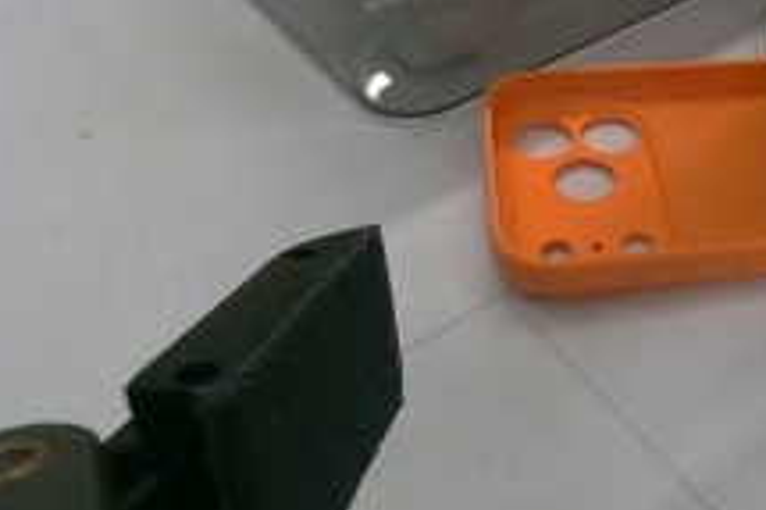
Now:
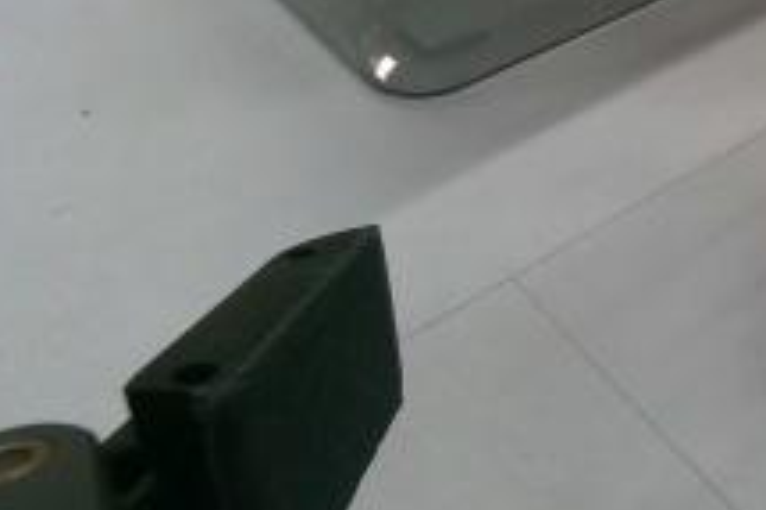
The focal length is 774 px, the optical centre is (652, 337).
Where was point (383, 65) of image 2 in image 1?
[374, 84]
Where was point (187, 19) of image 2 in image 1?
[182, 40]
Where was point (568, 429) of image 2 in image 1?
[559, 443]
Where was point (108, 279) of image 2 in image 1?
[105, 300]
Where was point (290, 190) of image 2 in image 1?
[284, 209]
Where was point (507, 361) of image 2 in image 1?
[499, 376]
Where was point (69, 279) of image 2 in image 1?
[66, 300]
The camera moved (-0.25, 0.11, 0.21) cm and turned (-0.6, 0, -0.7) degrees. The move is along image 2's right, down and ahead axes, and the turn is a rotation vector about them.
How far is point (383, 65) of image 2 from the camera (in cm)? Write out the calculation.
Match in image 1: (374, 84)
Lens distortion: small
Corrected for the turn = (374, 84) rotated by (0.6, 0, 0.7) degrees = (376, 72)
Parallax in x = 376 - 383 = -7 px, too small to triangulate
Estimated depth ≈ 21.1 cm
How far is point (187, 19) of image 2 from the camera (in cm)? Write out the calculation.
Match in image 1: (182, 40)
Lens distortion: small
Corrected for the turn = (182, 40) rotated by (0.6, 0, 0.7) degrees = (184, 25)
Parallax in y = 25 - 19 = 6 px, too small to triangulate
Estimated depth ≈ 24.0 cm
